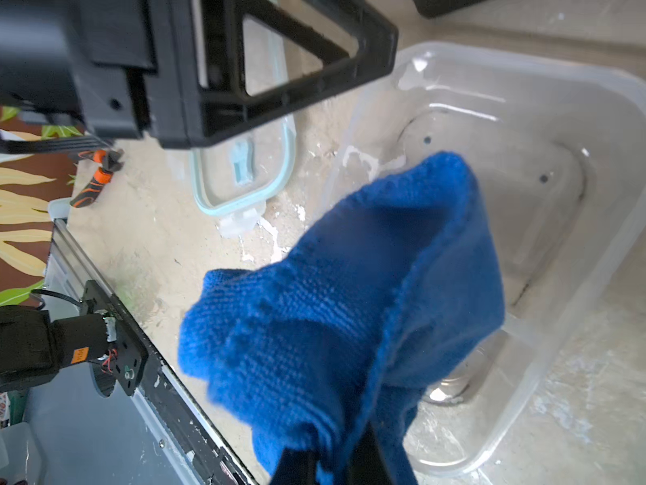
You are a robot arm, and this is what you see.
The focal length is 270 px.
[request] How far does the lid @ 244,163 lie from the point of view of this shot? Tell me briefly.
[reply] Roughly 28.6cm.
[request] What's the z-distance of the spot at 424,124 from the camera? Answer in a sentence.
[reply] It's about 20.0cm away.
[request] Tell me the distance from the viewpoint to the spot at 159,455. Tell me briefly.
[reply] 36.0cm.
[request] The spot at 56,383 is how far from the lid @ 244,163? Answer in a sentence.
[reply] It comes to 61.2cm.
[request] From this vantage point, how far off is the spot at 213,97? Answer in a sentence.
[reply] It's about 8.1cm away.
[request] Which has the larger depth value, the spot at 45,464 or the spot at 642,62? Answer in a sentence.
[reply] The spot at 45,464 is further.
